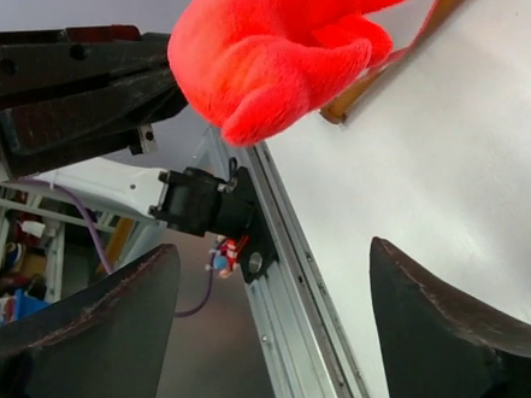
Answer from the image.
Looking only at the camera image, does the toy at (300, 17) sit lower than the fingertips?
no
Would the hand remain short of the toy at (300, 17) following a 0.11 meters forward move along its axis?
no
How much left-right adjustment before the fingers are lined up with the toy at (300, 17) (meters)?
right: 0.010 meters
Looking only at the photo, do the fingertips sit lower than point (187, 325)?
no
